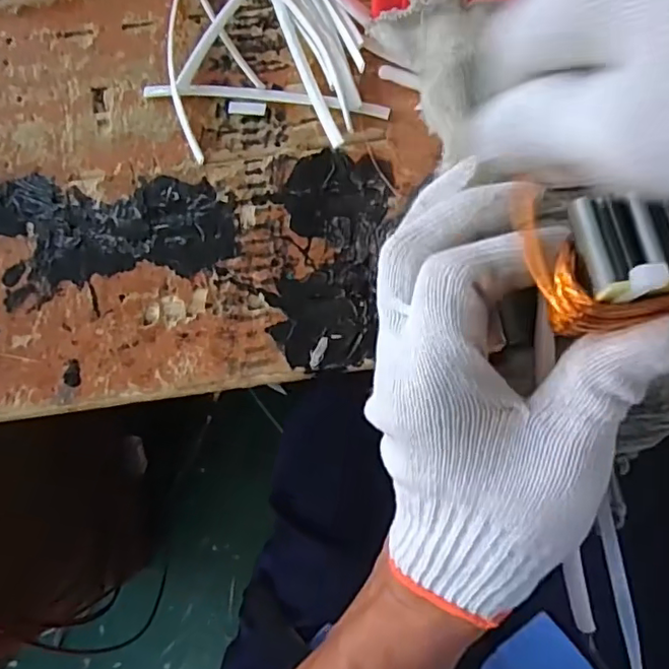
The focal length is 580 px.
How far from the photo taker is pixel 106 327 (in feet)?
1.23

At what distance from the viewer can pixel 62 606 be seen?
0.76 meters

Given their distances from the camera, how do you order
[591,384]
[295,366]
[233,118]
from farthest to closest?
[233,118], [295,366], [591,384]

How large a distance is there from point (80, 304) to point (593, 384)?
31.2cm

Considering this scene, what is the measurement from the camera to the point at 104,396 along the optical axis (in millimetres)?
371

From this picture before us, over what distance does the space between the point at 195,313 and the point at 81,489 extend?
0.57 metres

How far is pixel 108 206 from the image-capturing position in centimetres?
39.0

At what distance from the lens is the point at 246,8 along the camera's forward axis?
1.392 feet

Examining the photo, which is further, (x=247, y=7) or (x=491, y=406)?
(x=247, y=7)

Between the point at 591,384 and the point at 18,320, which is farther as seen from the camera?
the point at 18,320

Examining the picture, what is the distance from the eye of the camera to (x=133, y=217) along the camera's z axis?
0.39 m

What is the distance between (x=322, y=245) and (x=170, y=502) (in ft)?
2.81

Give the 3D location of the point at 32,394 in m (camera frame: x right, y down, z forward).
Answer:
(-0.189, 0.036, 0.370)

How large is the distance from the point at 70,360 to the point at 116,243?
0.08 m

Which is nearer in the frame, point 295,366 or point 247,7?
point 295,366

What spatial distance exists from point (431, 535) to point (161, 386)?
8.06 inches

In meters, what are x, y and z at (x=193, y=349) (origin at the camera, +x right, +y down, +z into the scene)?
(-0.089, 0.008, 0.370)

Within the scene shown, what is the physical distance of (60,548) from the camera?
77.9 centimetres

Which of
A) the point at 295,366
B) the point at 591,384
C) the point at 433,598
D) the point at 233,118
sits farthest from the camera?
the point at 233,118

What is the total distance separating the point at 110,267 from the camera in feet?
1.25

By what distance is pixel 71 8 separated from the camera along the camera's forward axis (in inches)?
16.97

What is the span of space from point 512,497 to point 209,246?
0.25 metres

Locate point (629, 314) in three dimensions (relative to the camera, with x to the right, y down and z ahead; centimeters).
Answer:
(9.3, -0.7, 18.4)
